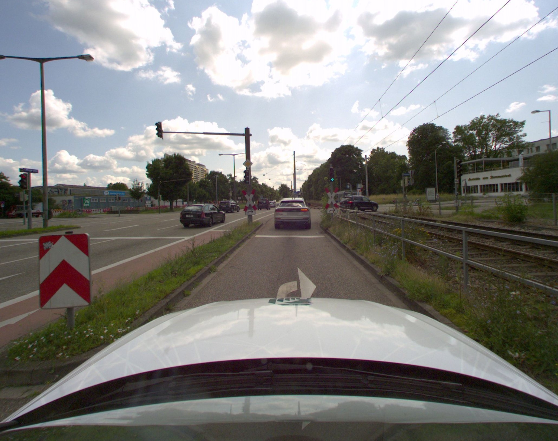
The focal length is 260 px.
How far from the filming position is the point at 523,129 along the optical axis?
53.3 m

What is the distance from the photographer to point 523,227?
35.5 feet

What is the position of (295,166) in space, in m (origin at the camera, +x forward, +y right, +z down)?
(49.86, 3.14, -10.37)

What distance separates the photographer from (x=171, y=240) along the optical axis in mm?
11020

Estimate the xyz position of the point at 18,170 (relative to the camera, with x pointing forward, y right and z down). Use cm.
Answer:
(1391, -1363, -261)

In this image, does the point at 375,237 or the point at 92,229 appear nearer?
the point at 375,237

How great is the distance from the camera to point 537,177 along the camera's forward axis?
15.9m

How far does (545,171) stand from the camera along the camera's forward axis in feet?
49.3

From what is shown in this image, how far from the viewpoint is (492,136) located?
58.4 m

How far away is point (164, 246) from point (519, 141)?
262ft

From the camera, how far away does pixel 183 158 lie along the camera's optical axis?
53499mm

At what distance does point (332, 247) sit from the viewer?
8.65m

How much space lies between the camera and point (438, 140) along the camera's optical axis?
56667 mm

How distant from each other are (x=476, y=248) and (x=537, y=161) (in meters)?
14.2

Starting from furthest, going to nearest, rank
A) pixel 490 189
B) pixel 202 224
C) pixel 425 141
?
1. pixel 425 141
2. pixel 490 189
3. pixel 202 224

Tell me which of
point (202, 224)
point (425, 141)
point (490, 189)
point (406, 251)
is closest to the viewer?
point (406, 251)

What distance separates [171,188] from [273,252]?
50096 mm

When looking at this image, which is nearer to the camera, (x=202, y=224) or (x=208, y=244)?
(x=208, y=244)

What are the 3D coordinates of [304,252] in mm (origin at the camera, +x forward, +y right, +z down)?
(8016, 755, 925)

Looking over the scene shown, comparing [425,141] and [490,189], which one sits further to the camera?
[425,141]

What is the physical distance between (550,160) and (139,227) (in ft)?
85.4

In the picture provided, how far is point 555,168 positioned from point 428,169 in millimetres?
48120

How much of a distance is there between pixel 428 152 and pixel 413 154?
13.1 ft
